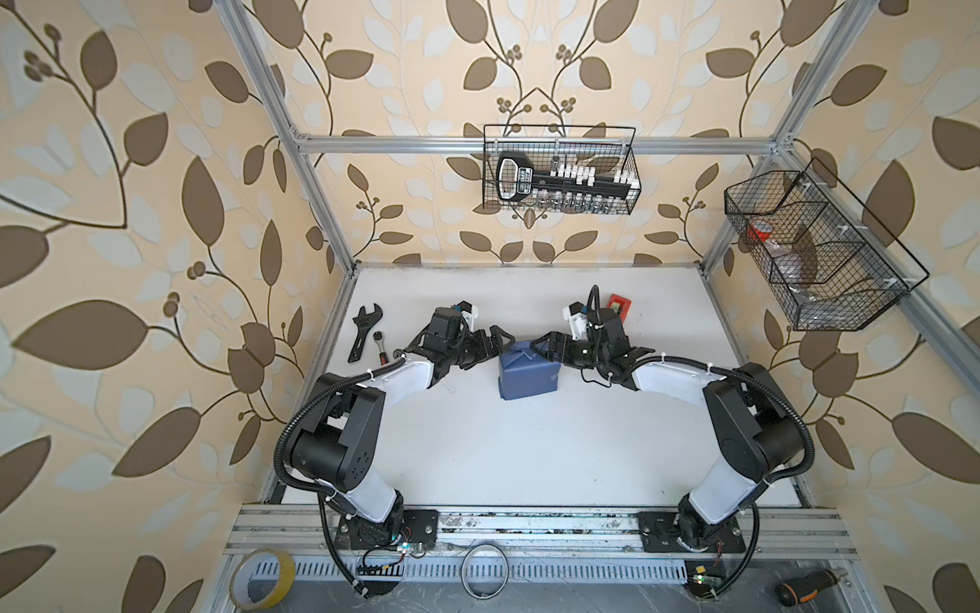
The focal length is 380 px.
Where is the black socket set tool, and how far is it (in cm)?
(561, 187), 86.9 cm
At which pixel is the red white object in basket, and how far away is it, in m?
(759, 228), 0.897 m
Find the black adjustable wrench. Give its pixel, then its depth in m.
(365, 320), 1.080 m
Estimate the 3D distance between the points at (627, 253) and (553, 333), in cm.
54.4
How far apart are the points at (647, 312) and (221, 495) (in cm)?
109.4
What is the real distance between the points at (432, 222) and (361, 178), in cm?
22.5
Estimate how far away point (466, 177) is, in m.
1.018
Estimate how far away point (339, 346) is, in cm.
104.9
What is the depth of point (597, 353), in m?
0.750
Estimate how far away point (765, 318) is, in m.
1.006
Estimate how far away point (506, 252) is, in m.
1.224
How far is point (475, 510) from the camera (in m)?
0.784
